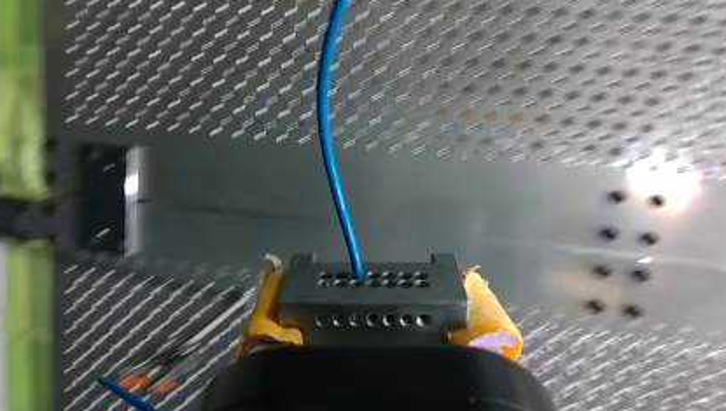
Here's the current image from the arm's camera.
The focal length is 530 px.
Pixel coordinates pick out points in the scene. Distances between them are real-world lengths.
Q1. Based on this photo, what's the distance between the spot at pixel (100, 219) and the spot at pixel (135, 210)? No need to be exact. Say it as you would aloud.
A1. three centimetres

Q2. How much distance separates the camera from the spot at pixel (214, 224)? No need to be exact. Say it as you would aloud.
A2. forty-eight centimetres

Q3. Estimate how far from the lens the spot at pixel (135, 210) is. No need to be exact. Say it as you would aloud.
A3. forty-nine centimetres

